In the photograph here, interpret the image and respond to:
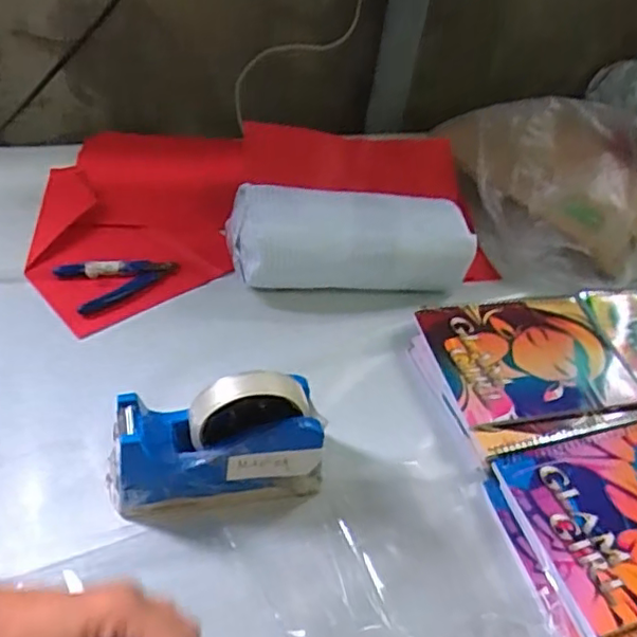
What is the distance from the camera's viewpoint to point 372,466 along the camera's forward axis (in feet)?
1.797

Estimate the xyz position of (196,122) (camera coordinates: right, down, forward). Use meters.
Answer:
(-0.190, -0.305, 0.984)

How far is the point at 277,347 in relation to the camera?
0.624 meters

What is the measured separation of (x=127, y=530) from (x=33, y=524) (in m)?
0.071

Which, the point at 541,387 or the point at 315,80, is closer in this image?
the point at 541,387

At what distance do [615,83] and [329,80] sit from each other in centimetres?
53.7

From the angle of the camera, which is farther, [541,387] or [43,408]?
[541,387]

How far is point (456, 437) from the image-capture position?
56.3cm

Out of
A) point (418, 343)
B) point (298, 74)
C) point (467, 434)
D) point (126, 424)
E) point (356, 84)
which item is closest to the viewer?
point (126, 424)

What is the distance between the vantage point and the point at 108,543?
0.463 m

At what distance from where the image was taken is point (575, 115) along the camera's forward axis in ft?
2.703

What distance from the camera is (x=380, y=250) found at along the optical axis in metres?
0.657

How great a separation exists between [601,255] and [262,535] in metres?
0.501

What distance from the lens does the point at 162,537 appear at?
1.558 feet

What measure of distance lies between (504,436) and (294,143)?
466 millimetres

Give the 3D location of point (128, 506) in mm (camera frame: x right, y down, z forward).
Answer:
(-143, 141, 477)

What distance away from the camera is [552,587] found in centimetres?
46.9

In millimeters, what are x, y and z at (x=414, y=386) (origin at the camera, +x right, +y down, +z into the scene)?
(91, 65, 604)

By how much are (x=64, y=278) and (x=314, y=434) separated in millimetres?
332

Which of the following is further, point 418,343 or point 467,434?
point 418,343

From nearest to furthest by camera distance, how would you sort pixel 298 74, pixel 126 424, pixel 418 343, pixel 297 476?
pixel 126 424 → pixel 297 476 → pixel 418 343 → pixel 298 74

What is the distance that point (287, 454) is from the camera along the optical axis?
19.02 inches

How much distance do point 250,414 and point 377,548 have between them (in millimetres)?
149
